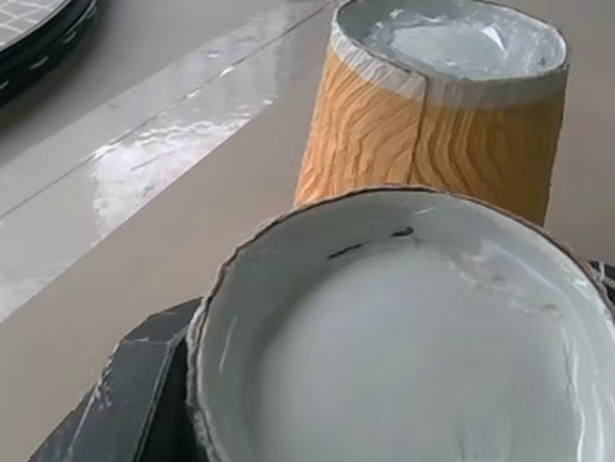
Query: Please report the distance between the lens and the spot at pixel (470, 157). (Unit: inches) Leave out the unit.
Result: 6
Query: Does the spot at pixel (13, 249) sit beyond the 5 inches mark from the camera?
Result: Yes
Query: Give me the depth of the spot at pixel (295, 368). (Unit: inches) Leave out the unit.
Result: 3
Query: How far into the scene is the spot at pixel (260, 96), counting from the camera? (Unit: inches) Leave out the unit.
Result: 12
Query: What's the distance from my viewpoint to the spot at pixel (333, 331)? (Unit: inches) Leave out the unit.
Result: 3
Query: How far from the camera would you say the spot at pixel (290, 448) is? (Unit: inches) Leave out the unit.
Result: 3
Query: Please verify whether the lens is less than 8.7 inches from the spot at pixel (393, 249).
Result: Yes
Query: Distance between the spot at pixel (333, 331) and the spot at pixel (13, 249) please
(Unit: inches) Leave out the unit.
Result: 6
